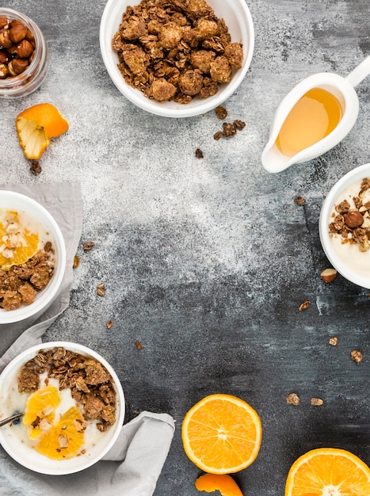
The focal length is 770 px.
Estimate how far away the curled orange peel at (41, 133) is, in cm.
75.2
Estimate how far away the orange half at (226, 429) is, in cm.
73.3
